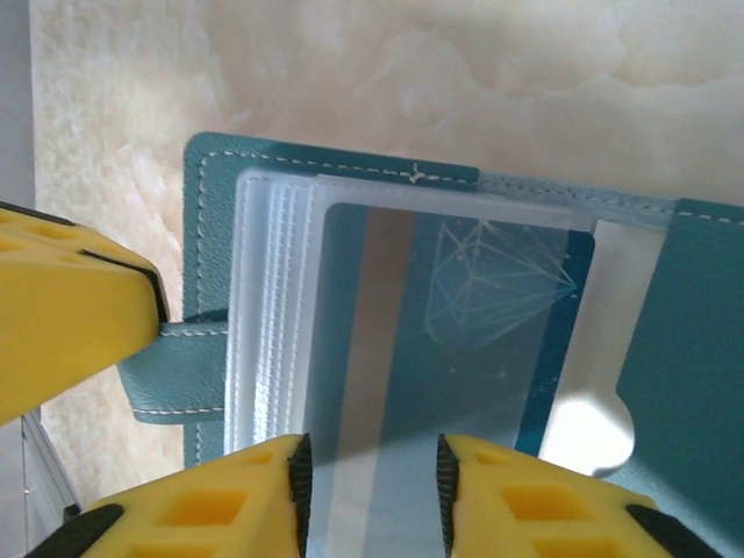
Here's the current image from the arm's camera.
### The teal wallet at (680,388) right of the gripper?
Yes.

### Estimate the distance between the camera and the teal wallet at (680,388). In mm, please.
Approximately 87 mm.

